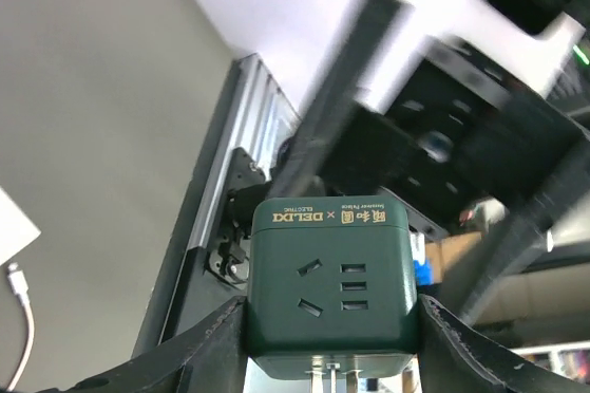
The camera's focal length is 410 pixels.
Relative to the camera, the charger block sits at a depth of 13 cm.
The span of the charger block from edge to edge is 5 cm.
